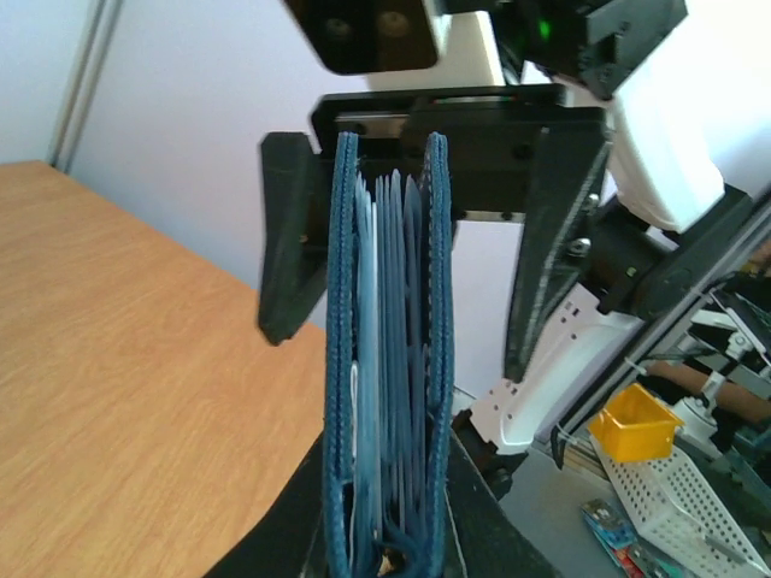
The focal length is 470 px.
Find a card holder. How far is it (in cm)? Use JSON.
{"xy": [389, 283], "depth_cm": 8.1}
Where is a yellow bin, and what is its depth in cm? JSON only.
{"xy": [635, 426], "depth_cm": 80.3}
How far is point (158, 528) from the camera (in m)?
0.397
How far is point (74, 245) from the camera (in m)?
0.642
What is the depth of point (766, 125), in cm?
67.4
